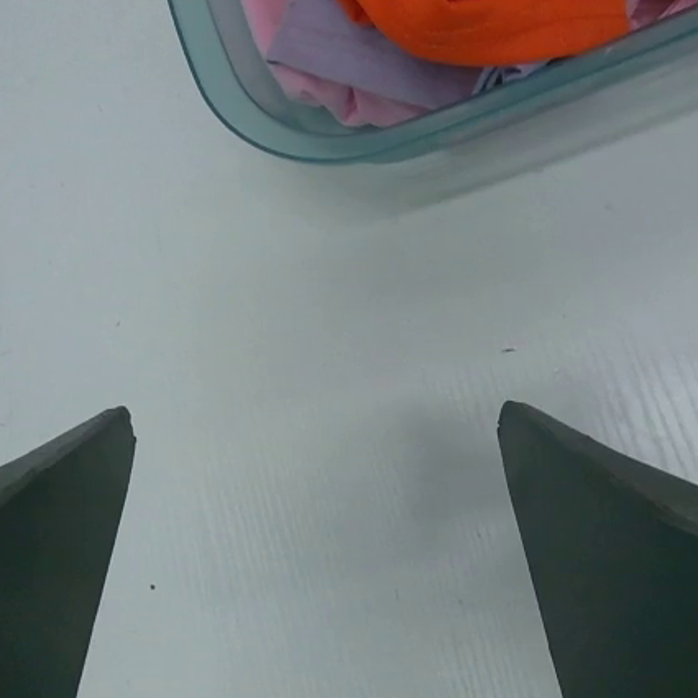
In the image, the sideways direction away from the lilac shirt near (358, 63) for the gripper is left.
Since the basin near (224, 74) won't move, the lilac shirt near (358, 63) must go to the left in the image to meet it.
